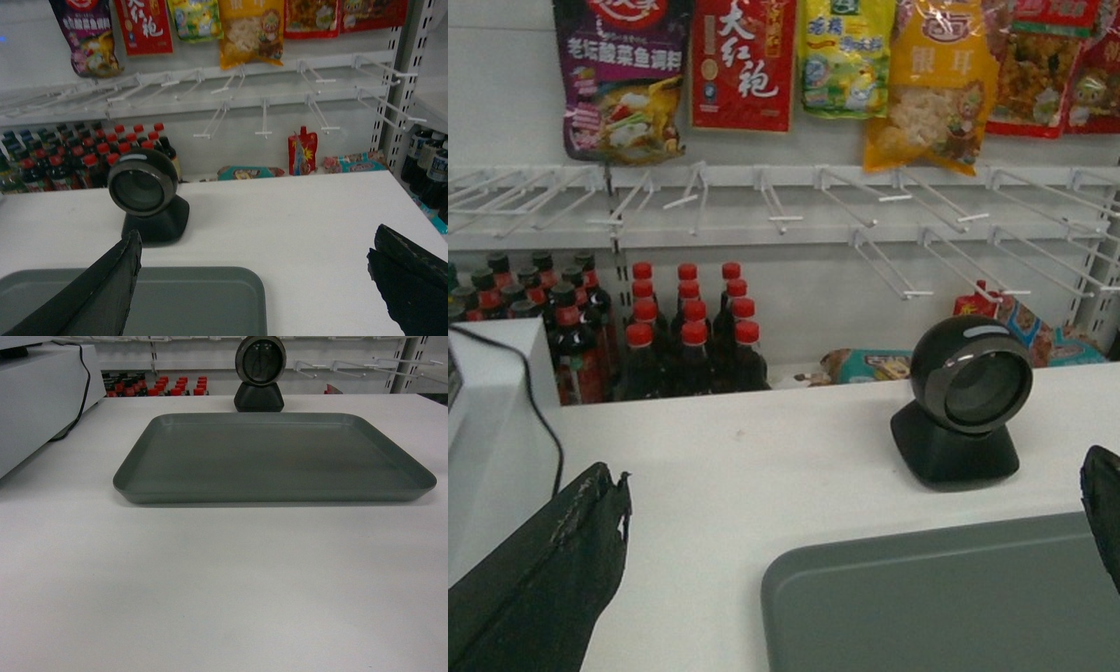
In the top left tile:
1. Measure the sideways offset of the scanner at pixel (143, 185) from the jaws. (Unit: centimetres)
Left 12.9 centimetres.
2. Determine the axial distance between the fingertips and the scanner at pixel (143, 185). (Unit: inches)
9.6 inches.
